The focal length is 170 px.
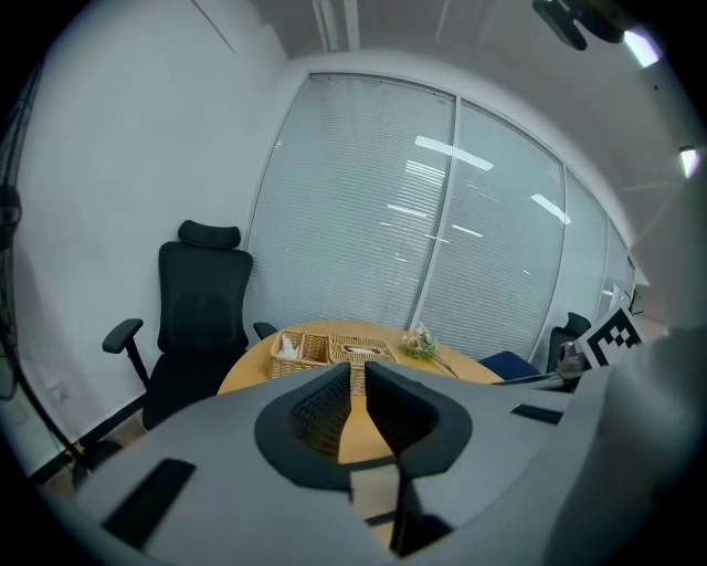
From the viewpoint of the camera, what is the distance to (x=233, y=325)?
74.4cm

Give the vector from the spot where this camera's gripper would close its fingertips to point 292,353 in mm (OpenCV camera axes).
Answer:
(-167, 126, 278)

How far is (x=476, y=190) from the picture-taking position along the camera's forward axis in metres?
0.757

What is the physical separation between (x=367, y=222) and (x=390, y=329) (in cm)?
57.4

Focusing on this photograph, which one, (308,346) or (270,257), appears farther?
(270,257)

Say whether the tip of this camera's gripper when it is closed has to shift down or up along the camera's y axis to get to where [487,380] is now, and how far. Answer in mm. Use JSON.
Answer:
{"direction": "down", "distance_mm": 334}

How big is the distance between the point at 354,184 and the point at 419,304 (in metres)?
0.731

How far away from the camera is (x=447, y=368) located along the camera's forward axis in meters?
0.554

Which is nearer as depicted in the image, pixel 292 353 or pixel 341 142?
pixel 292 353

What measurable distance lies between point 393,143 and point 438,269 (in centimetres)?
74.7

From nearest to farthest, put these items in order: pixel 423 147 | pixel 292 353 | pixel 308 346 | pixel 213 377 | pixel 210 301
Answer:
pixel 292 353, pixel 308 346, pixel 213 377, pixel 210 301, pixel 423 147

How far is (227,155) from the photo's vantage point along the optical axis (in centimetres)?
68.5

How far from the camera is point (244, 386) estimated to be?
0.288m

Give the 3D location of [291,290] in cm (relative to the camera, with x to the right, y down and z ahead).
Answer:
(-36.0, 4.4, 90.1)

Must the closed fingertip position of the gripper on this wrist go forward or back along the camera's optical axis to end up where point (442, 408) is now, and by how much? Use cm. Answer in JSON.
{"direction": "back", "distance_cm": 5.8}

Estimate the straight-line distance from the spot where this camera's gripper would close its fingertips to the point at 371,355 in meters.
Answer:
0.315

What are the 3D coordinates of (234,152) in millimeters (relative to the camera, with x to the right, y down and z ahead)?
(-729, -792, 721)

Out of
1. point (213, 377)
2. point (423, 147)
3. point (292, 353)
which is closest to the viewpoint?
point (292, 353)

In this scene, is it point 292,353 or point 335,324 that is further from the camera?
point 335,324

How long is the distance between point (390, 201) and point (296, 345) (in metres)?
0.787

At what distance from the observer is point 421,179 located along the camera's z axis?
2.558 ft

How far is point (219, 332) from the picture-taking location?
0.692 meters

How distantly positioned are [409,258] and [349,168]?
1.904 feet

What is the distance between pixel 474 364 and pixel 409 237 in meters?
0.698

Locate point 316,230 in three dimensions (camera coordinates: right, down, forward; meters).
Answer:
(-0.205, -0.276, 0.849)

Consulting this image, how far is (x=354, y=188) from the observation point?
808 mm

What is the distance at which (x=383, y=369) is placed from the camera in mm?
93
